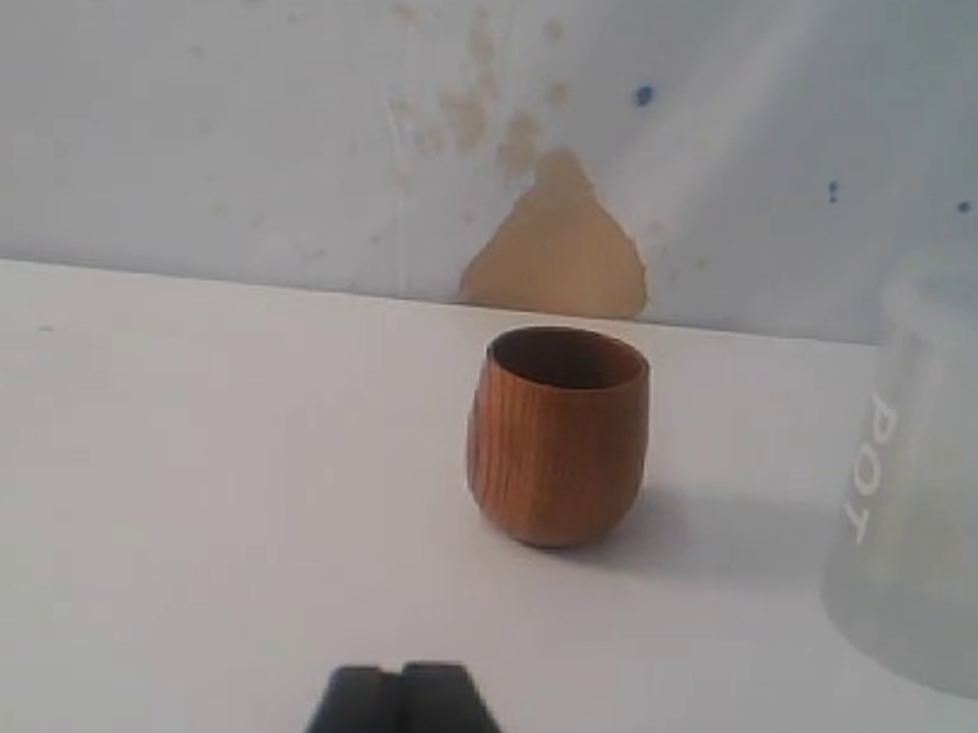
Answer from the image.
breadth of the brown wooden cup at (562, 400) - 7.3 cm
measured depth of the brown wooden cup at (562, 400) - 46.0 cm
